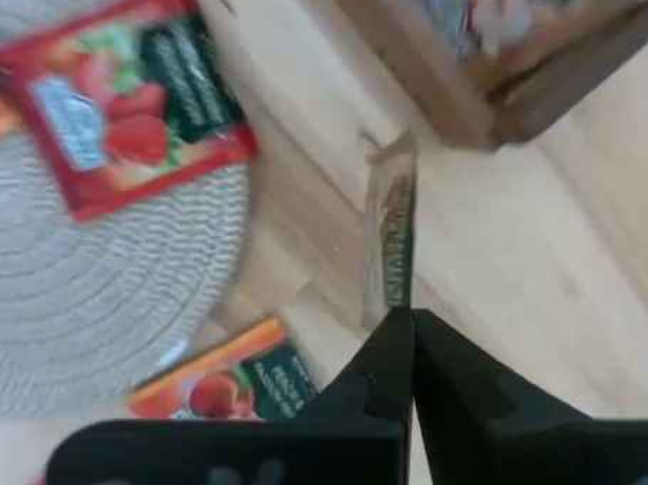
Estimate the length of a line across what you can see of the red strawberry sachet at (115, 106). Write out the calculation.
True size ≈ 6.8 cm
Edge pixels: (35, 138), (214, 67)
Size in pixels = sqrt((214 - 35)^2 + (138 - 67)^2) = 193 px
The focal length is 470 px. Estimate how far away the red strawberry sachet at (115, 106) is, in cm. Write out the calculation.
Distance = focal length * true size / size in pixels = 470 * 6.8 / 193 = 16.6 cm
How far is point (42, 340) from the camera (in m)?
0.187
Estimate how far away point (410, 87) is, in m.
0.180
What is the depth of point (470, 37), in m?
0.152
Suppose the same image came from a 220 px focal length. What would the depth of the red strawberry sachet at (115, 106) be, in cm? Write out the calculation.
Distance = focal length * true size / size in pixels = 220 * 6.8 / 193 = 7.8 cm
